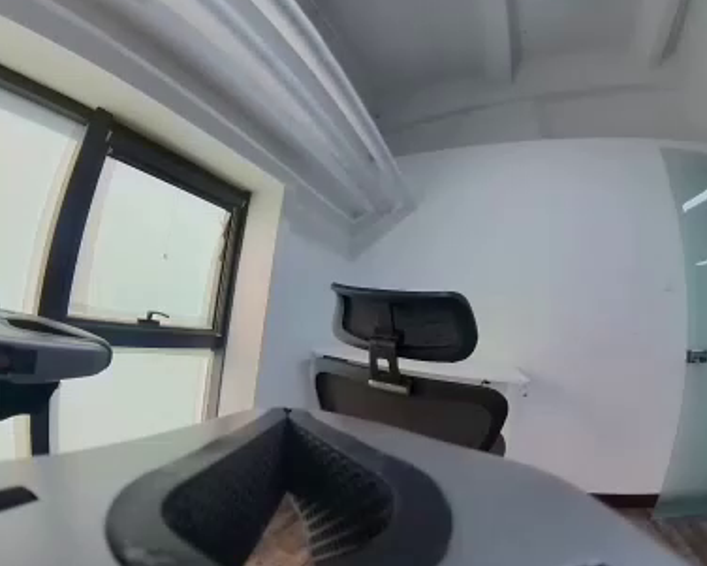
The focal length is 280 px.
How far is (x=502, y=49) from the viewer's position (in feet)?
6.07

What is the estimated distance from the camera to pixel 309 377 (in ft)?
6.22

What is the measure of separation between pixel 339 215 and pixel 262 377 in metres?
1.43

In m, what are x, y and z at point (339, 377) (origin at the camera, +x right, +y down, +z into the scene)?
(-0.034, 0.259, 0.763)

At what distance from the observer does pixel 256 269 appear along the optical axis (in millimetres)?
1494

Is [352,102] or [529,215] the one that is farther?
[529,215]

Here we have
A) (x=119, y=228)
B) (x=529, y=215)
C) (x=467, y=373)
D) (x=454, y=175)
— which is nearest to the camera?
(x=119, y=228)

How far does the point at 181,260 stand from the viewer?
4.291 feet

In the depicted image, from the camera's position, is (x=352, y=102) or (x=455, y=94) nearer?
(x=352, y=102)

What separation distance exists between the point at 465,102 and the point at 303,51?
2118 millimetres

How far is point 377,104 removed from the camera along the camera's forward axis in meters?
2.71

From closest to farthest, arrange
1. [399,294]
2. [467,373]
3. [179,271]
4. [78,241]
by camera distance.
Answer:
[399,294] < [78,241] < [179,271] < [467,373]

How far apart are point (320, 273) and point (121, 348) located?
4.461 ft

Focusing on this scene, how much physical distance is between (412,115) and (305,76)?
186.2cm

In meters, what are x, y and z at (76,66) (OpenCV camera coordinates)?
(-0.919, -0.773, 0.537)

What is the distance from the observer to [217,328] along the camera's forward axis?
147.9 cm

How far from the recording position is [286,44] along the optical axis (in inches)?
35.60

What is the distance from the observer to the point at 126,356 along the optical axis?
102.7cm

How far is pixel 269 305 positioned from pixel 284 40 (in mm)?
1238

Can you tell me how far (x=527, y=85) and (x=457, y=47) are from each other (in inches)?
28.22

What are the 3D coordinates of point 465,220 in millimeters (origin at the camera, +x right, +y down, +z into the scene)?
(858, -463, 2129)

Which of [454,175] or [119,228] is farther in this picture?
[454,175]

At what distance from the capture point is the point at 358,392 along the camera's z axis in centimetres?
73.5
